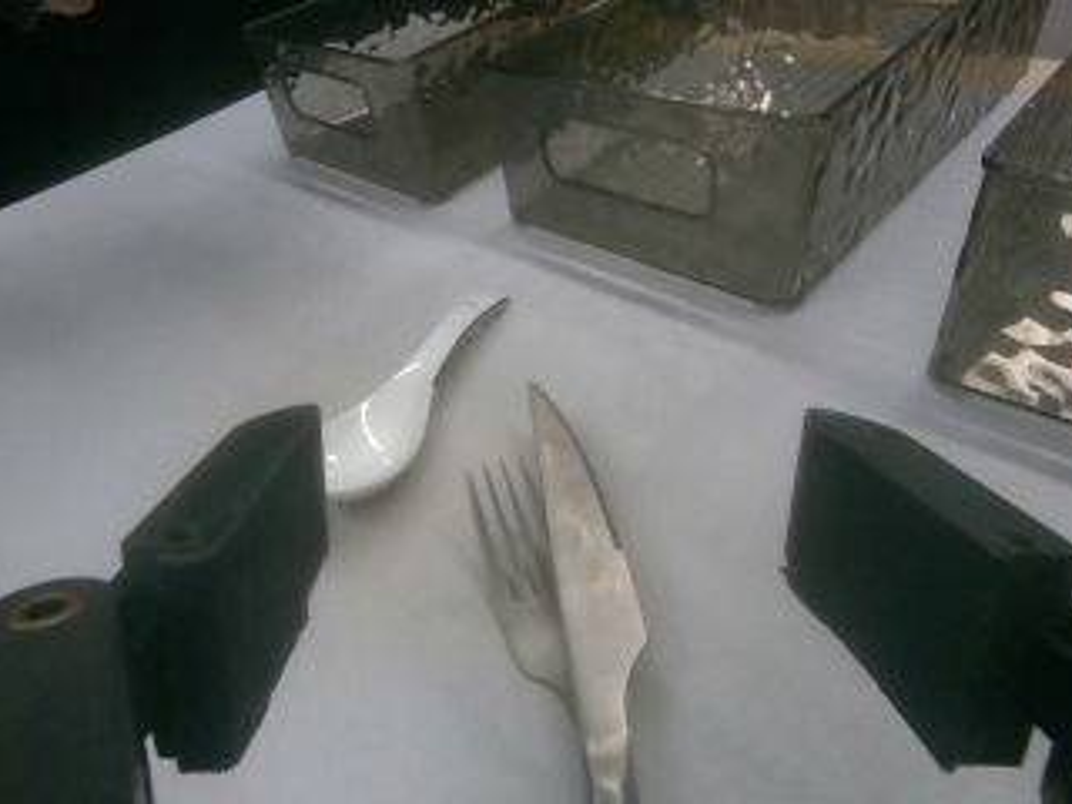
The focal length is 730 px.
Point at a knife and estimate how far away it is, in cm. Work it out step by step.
Location: (604, 624)
Endpoints: (561, 596), (630, 585)
Size in the image = sqrt((630 - 561)^2 + (596 - 585)^2) = 70 px
Physical size ≈ 1.8 cm
Depth = focal length * physical size / size in the image = 730 * 1.8 / 70 = 18.8 cm
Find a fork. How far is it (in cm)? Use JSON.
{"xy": [510, 537], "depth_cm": 22.5}
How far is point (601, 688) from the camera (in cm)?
17.0
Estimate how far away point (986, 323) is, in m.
0.215
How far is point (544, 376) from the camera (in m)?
0.276
